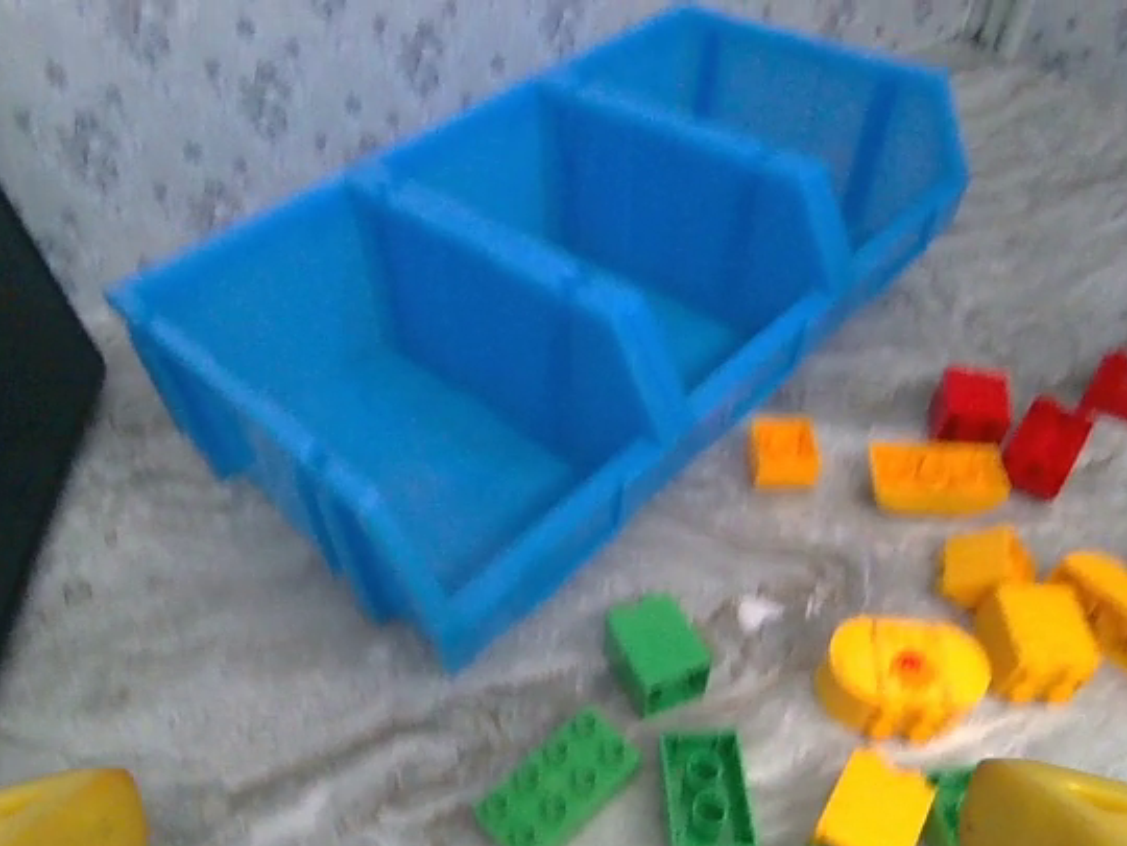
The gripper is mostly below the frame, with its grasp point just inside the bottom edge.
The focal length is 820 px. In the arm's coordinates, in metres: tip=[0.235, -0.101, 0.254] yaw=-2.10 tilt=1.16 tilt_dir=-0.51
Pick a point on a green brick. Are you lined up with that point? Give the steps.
Green brick: pixel (558, 788)
Where the gripper would land if it went straight down: below the picture
Offset right in the picture ≈ -0.007 m
Offset up in the picture ≈ 0.091 m
Picture right, in the arm's axes = (cos(yaw), sin(yaw)) = (cos(-2.10), sin(-2.10)) = (-0.505, -0.863)
Picture up, in the arm's axes = (-sin(yaw), cos(yaw)) = (0.863, -0.505)
Move = offset right × picture right + offset up × picture up = -0.007 × (-0.505, -0.863) + 0.091 × (0.863, -0.505) = (0.082, -0.040) m
Target = tip + move = (0.235, -0.101) + (0.082, -0.040) = (0.317, -0.141) m
Length of the move = √(0.082² + (-0.040)²) = 0.091 m
Lined up (within 0.02 m)? 0.091 ≥ 0.02, so no
